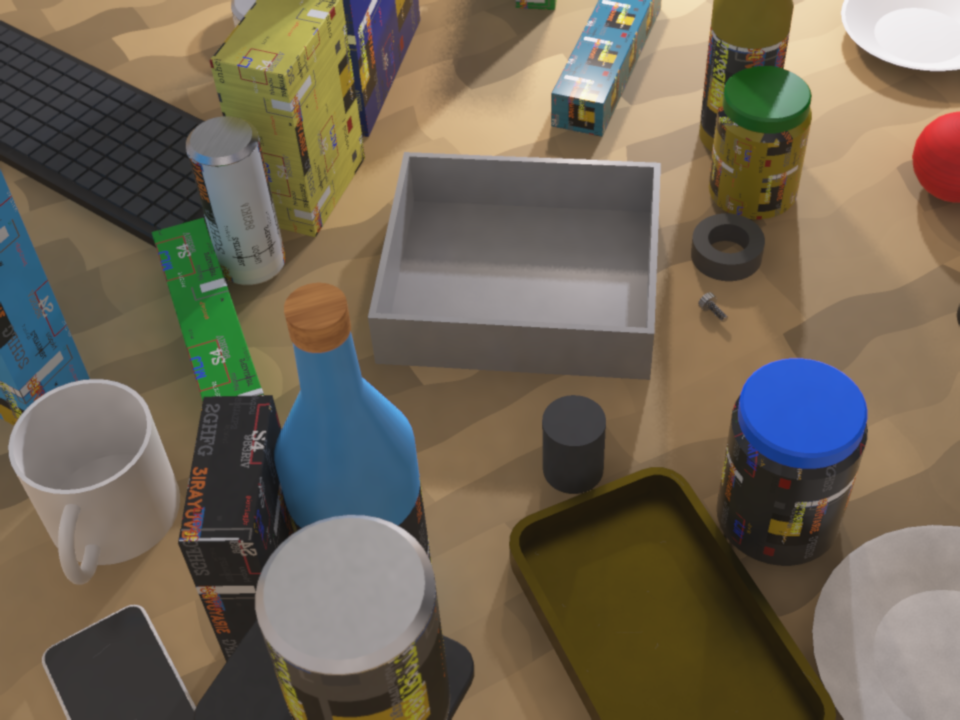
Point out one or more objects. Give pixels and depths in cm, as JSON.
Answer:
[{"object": "jar", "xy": [791, 461], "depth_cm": 78.8}, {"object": "mug", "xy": [87, 454], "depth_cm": 94.3}]

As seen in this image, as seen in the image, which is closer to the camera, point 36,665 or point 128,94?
point 36,665

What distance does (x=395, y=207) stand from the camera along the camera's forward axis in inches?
40.65

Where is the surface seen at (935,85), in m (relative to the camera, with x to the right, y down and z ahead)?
(0.401, -0.241, 1.177)

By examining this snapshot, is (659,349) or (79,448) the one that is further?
(659,349)

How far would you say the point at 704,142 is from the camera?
113.7 centimetres

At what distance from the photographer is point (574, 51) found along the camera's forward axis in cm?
116.9

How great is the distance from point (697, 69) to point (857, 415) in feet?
1.652

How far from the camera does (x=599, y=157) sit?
3.727 ft

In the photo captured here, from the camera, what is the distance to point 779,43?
3.426 feet

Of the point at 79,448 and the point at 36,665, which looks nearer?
the point at 36,665

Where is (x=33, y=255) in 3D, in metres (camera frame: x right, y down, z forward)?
(-0.294, -0.069, 0.880)

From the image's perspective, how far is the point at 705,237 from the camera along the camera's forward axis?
1.044 metres

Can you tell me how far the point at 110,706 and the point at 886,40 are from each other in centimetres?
87.2

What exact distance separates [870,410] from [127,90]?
2.286ft

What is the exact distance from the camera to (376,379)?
99.1cm

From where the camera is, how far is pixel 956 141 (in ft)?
3.400

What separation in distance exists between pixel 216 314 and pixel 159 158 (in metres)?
0.215
